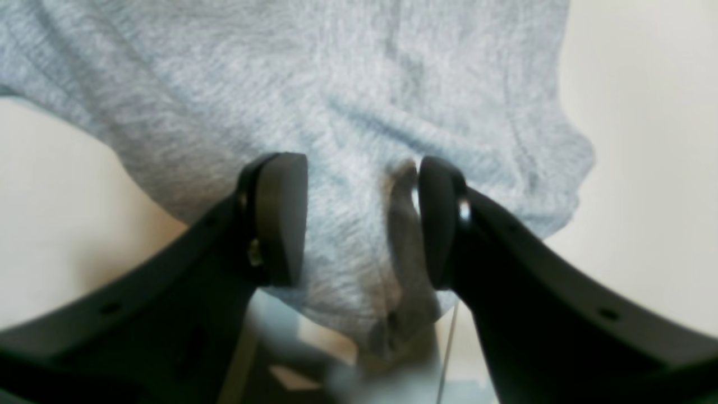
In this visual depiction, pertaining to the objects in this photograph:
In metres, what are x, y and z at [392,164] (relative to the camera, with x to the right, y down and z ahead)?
(0.012, -0.014, 0.115)

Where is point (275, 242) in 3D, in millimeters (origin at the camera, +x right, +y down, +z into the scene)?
(-23, 11, 83)

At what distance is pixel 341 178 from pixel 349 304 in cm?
4.3

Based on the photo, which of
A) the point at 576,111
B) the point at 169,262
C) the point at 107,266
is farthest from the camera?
the point at 576,111

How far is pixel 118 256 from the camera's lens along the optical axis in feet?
0.33

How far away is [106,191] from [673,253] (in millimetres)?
247

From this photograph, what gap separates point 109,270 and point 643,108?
0.23 m

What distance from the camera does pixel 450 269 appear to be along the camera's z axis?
0.09m

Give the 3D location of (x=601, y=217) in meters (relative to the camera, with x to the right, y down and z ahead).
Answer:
(0.112, 0.007, 0.141)

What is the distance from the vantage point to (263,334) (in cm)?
10.8

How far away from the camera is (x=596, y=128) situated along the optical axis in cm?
14.0

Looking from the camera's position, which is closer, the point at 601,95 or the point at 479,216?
the point at 479,216

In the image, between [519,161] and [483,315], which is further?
[519,161]

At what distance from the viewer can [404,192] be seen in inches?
4.51

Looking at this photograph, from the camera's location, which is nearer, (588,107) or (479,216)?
(479,216)

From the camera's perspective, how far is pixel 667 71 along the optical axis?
5.85 inches

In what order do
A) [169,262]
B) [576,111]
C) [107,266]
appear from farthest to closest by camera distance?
1. [576,111]
2. [107,266]
3. [169,262]

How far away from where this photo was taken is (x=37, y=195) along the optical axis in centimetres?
9.4

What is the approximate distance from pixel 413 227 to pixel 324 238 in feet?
0.11

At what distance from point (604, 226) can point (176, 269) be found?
0.560 feet

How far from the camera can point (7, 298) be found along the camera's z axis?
3.61 inches

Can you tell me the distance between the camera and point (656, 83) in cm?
14.7

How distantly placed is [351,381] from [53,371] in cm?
9.6
